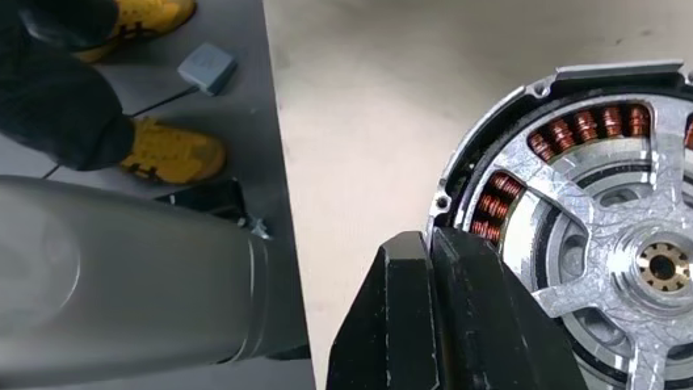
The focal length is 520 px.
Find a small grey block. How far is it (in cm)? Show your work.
Pixel: (205, 68)
Edge pixels: (188, 55), (228, 81)
Apparent size = sqrt((228 - 188)^2 + (81 - 55)^2) = 48 px
True size ≈ 7.8 cm
Depth = focal length * true size / apparent size = 520 * 7.8 / 48 = 84.5 cm
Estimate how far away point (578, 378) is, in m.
0.063
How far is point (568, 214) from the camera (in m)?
0.106
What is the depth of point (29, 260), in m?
0.196
